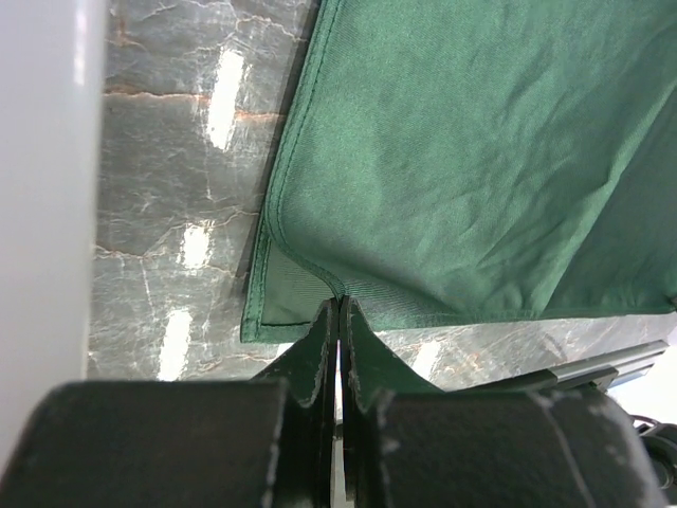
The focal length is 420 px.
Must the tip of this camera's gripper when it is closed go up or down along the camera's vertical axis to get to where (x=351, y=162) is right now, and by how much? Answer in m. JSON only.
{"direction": "up", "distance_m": 0.057}

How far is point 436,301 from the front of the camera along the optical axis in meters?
0.252

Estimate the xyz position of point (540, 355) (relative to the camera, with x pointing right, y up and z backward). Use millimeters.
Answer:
(193, -98, -407)

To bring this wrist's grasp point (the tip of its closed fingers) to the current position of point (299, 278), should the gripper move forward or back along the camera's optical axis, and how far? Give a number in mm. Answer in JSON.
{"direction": "forward", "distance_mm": 41}

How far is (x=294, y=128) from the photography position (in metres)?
0.150

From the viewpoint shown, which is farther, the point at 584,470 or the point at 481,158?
the point at 481,158

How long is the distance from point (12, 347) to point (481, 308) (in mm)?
247

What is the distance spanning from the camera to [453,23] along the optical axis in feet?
0.525

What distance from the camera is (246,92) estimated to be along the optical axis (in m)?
0.136

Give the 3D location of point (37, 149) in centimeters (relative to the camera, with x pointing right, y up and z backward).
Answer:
(-8.6, 3.0, -11.5)

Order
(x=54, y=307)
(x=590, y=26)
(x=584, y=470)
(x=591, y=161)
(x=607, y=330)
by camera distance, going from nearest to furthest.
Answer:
(x=584, y=470) → (x=54, y=307) → (x=590, y=26) → (x=591, y=161) → (x=607, y=330)

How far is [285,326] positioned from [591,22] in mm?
207

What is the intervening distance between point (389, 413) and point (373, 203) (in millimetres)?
159

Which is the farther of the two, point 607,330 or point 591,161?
point 607,330

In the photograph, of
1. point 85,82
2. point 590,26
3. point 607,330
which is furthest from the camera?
point 607,330

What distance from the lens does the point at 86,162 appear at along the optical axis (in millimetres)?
123

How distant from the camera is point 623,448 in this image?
3.1cm

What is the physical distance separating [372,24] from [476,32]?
0.165 ft

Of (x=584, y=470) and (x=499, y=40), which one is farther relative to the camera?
(x=499, y=40)

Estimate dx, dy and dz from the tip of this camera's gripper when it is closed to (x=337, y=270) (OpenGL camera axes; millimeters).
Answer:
(-1, 12, -51)

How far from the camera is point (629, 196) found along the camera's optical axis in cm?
30.6

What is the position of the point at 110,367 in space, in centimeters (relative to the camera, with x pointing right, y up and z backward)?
(-9.5, -4.5, -16.6)

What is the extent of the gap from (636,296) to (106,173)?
0.448m

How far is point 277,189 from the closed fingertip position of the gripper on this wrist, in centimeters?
5.1

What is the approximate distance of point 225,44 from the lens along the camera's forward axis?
0.412 ft

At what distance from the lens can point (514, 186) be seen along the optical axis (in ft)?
0.761

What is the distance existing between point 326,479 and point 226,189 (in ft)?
0.362
